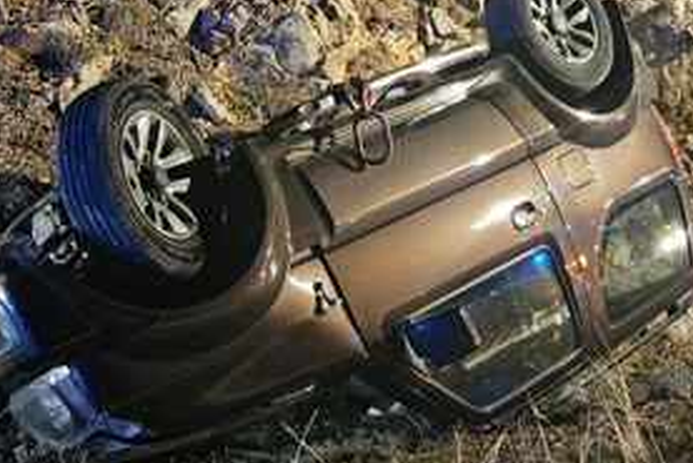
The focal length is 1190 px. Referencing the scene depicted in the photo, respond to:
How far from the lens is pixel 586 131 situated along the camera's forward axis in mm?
5708

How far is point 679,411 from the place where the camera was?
5819 millimetres

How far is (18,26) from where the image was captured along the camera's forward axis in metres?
7.44

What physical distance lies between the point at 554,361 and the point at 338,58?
3189 millimetres

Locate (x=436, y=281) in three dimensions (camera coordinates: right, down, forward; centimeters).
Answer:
(39, 21, 513)

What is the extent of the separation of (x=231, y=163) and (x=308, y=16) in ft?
10.5

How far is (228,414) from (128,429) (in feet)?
1.33

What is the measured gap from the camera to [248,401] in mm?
4874

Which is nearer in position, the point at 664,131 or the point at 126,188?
the point at 126,188

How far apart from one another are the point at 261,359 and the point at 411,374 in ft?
2.26

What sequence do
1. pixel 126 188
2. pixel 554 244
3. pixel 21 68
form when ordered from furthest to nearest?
pixel 21 68 → pixel 554 244 → pixel 126 188

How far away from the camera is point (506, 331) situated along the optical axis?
531cm

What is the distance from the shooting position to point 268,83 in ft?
25.1

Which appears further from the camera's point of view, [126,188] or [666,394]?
[666,394]

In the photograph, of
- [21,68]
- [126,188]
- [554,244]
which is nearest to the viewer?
[126,188]

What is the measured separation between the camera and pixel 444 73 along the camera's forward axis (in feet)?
20.2

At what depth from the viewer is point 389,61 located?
26.7 feet

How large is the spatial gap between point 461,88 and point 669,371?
1972mm

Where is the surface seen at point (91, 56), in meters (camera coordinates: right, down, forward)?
(-1.58, -1.09, 7.35)

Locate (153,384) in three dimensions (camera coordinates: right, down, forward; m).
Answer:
(-0.76, 0.60, 4.71)

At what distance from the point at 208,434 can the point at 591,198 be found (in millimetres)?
2091

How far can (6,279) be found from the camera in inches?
188

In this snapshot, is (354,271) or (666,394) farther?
(666,394)
